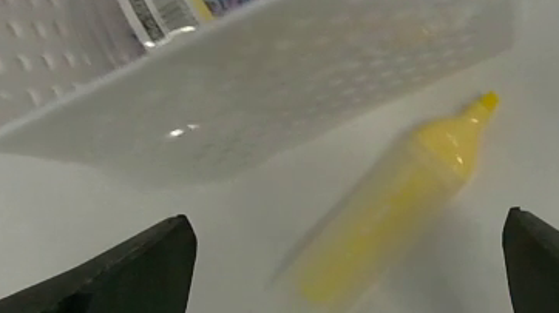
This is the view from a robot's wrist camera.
the yellow marker est. width ... 2.5 cm
which farther the yellow marker or the white perforated bin ... the yellow marker
the yellow marker maximum length ... 9.6 cm
line length the yellow marker at column 374, row 227 to the white perforated bin at column 416, row 5 ... 8.1 cm
